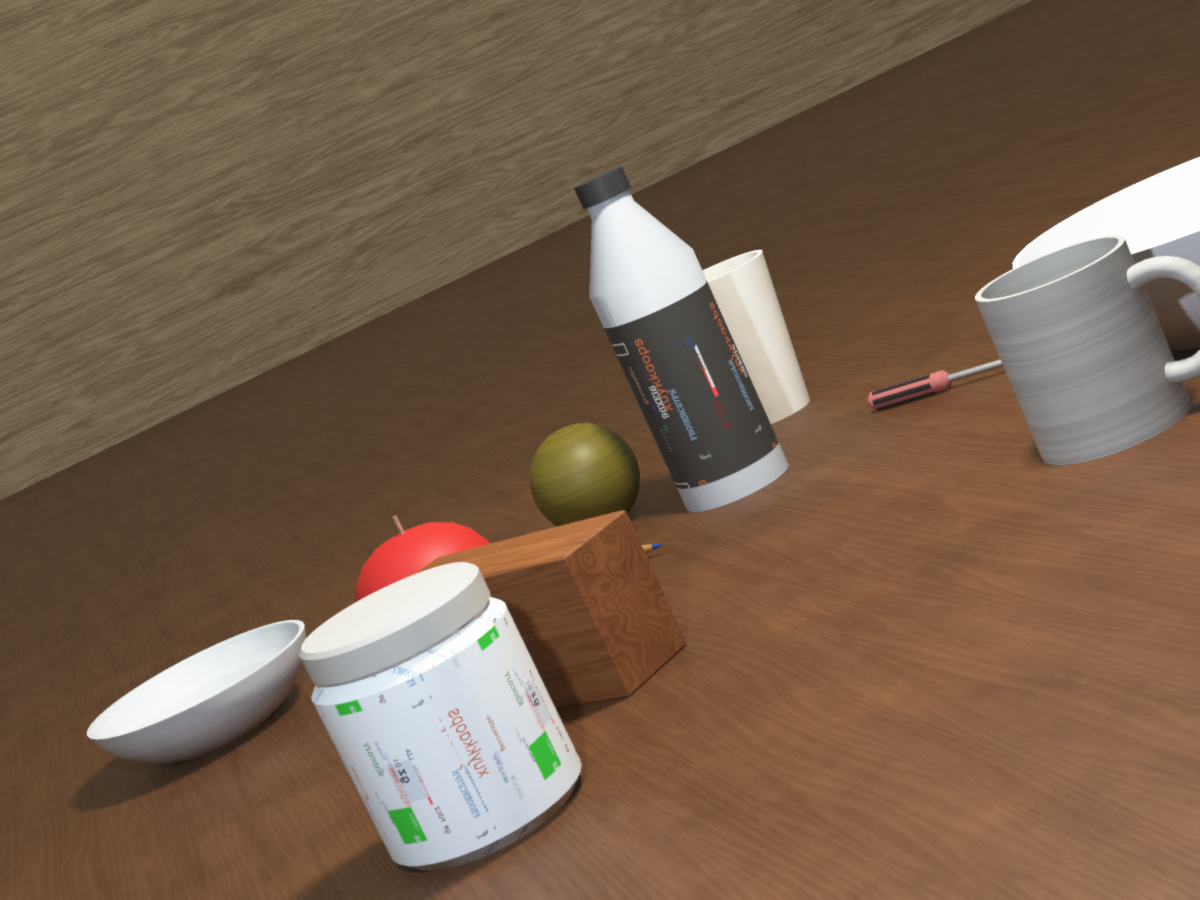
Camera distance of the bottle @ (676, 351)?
43.6 inches
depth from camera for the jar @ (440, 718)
29.5 inches
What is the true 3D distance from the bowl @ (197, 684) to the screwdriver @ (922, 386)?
18.3 inches
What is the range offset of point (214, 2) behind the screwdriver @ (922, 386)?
91.1 inches
